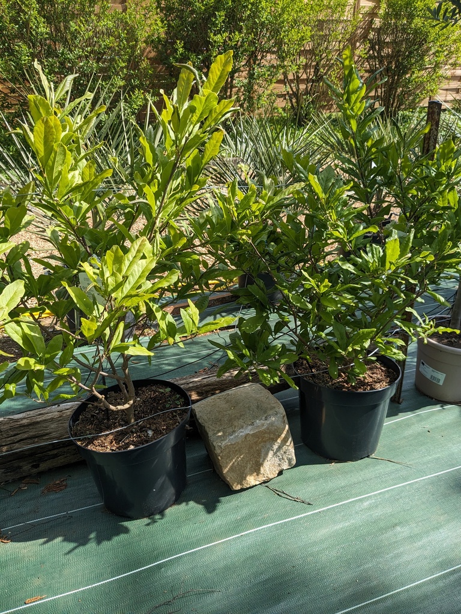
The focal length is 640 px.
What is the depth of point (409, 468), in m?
1.563
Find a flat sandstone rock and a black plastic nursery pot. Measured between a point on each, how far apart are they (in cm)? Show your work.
Flat sandstone rock: pixel (245, 435), depth ≈ 153.3 cm
Black plastic nursery pot: pixel (140, 466), depth ≈ 138.8 cm
Offset in the image plane ≈ 23.3 cm
Depth offset = 153.3 - 138.8 = 14.5 cm
Straight-line distance = √(offset in the image plane² + depth offset²) = √(23.3² + 14.5²) = 27.4 cm
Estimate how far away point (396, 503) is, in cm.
146.9
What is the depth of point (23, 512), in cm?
147.6
